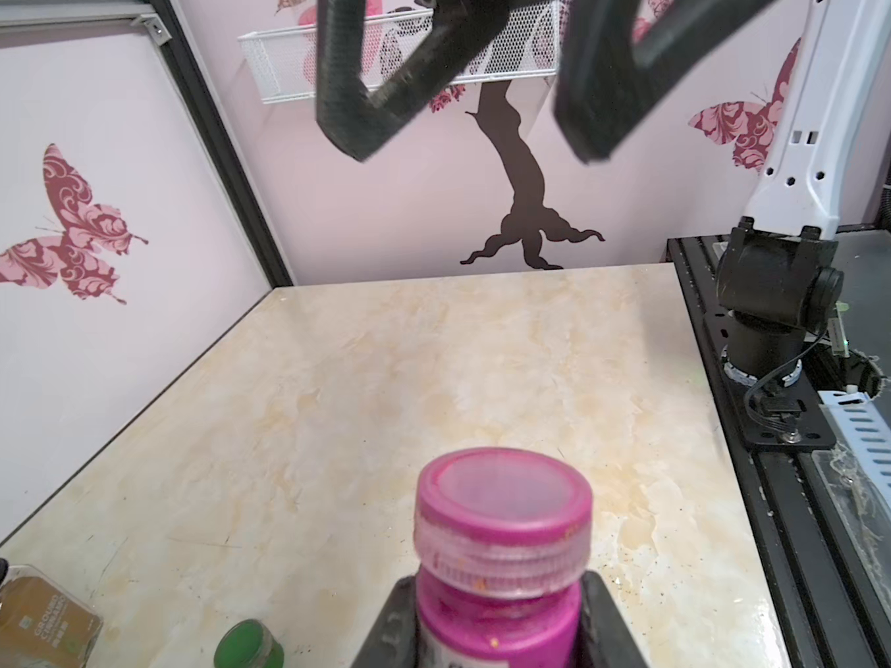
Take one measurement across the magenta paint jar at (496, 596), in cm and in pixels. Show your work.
Actual span ≈ 3.0 cm
Edge pixels: (416, 592), (580, 602)
Span in pixels = sqrt((580 - 416)^2 + (602 - 592)^2) = 164 px
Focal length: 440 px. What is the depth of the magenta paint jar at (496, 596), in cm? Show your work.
Depth = focal length * actual span / span in pixels = 440 * 3.0 / 164 = 8.0 cm
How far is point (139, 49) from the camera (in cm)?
63.5
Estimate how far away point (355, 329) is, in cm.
67.2
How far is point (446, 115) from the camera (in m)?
0.69
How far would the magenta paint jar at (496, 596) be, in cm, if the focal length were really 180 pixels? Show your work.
Depth = focal length * actual span / span in pixels = 180 * 3.0 / 164 = 3.3 cm
